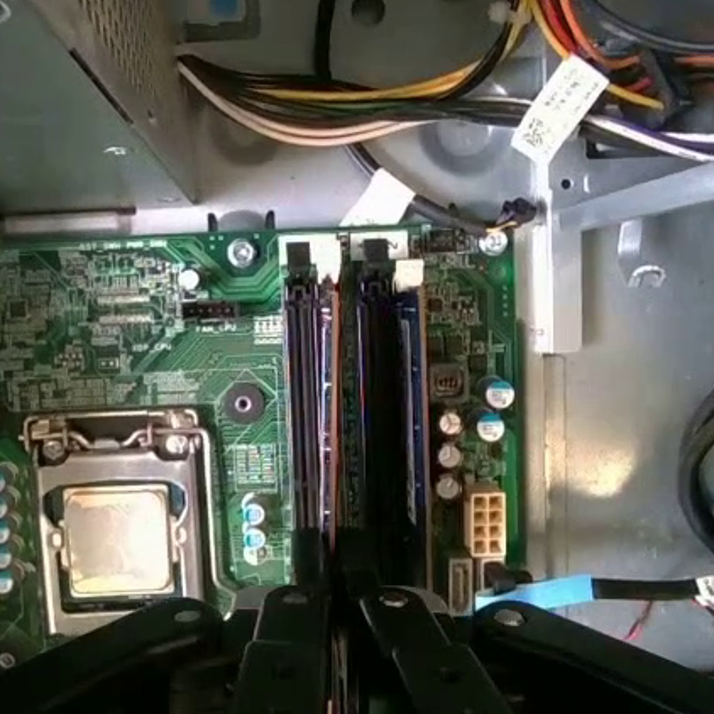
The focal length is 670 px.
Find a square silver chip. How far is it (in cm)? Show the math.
Location: (117, 527)
Edge pixels: (113, 484), (120, 595)
Apparent size = √((120 - 113)² + (595 - 484)²) = 111 px
Physical size ≈ 3.3 cm
Distance from the camera = focal length × physical size / apparent size = 670 × 3.3 / 111 = 19.9 cm
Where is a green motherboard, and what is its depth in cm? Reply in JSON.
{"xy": [4, 444], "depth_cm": 19.4}
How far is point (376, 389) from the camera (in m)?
0.18
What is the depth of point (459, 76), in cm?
18.6
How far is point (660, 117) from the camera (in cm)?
17.2
